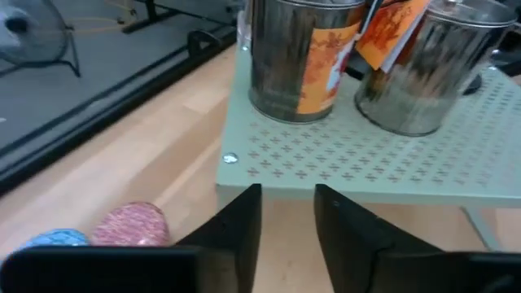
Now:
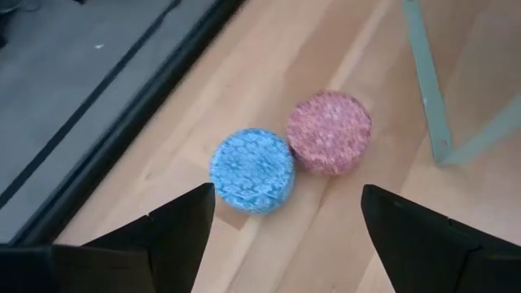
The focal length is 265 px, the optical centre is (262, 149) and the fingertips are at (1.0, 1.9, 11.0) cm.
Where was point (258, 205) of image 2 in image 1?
out of view
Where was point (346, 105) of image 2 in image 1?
[150, 214]
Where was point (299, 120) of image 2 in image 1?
[107, 224]
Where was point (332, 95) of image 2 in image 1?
[142, 206]
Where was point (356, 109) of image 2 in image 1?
[157, 218]
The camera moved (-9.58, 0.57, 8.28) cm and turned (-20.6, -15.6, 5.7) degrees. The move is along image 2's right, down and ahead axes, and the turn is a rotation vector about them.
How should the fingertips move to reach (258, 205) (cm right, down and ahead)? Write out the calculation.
In image 1: out of view, so can't triangulate
Depth ≈ 18.2 cm
Right of the camera = (x − centre x) × depth / focal length = (258 − 262) × 18.2 / 265 = -0.3 cm
Down from the camera = (y − centre y) × depth / focal length = (205 − 149) × 18.2 / 265 = 3.8 cm
Offset = (right, down, depth) − fingertips = (-0.3, 3.8, 18.2) − (1.0, 1.9, 11.0) = (-1.3, 1.9, 7.2) cm
Between the fingers? no
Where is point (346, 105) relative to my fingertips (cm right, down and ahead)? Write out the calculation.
In image 1: (150, 214)
Lens distortion: small
Without the rotation = (150, 214) rotated by (20.6, 15.6, -5.7) degrees = (232, 122)
Shift in x = 232 − 346 = -114 px
Pixels from centre = 232 − 262 = -30 px
Depth = (focal length × move right − pixels from centre × move ahead) / shift = (265 × (-9.58) − (-30) × 8.28) / (-114) = (-2538.7 − (-248.4)) / (-114) = -2290.3 / (-114) = 20.1 cm
Right of the camera = (x − centre x) × depth / focal length = (346 − 262) × 20.1 / 265 = 6.4 cm
Down from the camera = (y − centre y) × depth / focal length = (105 − 149) × 20.1 / 265 = -3.3 cm
Offset = (right, down, depth) − fingertips = (6.4, -3.3, 20.1) − (1.0, 1.9, 11.0) = (5.4, -5.2, 9.1) cm
Between the fingers? no
